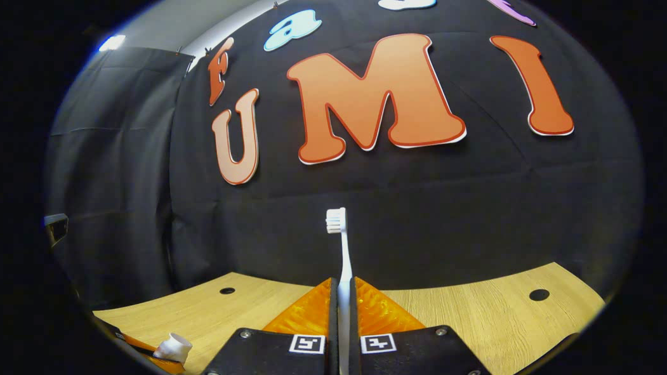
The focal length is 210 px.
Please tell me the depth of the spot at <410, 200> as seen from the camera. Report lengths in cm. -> 36.8 cm
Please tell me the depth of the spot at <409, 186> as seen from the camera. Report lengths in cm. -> 36.4 cm
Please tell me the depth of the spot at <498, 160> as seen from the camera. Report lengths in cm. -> 27.8 cm
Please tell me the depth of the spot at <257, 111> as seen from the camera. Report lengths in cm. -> 49.5 cm
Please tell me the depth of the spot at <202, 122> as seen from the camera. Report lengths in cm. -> 65.9 cm
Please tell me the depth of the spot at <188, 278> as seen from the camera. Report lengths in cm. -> 60.4 cm
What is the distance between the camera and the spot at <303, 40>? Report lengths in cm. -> 41.4 cm
